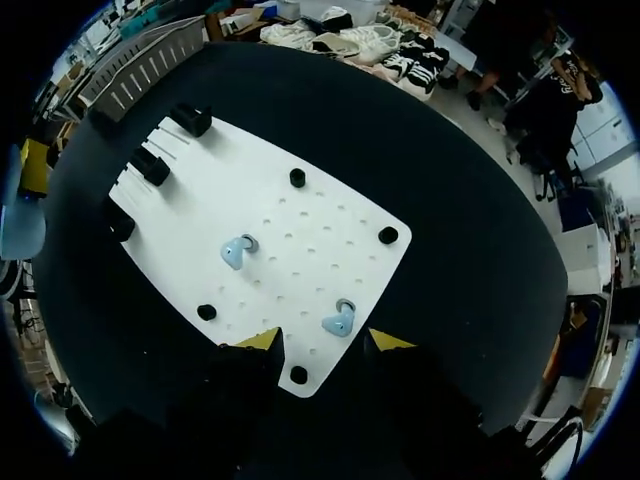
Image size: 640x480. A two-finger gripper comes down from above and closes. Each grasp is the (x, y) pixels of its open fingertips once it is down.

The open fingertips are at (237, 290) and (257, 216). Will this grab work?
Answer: Yes

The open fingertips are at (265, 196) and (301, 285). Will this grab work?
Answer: No

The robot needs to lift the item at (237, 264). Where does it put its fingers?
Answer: [[232, 209], [261, 300]]

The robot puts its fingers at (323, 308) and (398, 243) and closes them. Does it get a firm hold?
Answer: No

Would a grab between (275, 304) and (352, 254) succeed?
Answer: No

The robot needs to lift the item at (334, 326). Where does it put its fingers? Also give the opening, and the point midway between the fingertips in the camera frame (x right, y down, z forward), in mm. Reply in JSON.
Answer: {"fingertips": [[313, 297], [361, 327]], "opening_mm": 39, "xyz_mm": [9, 42, 137]}

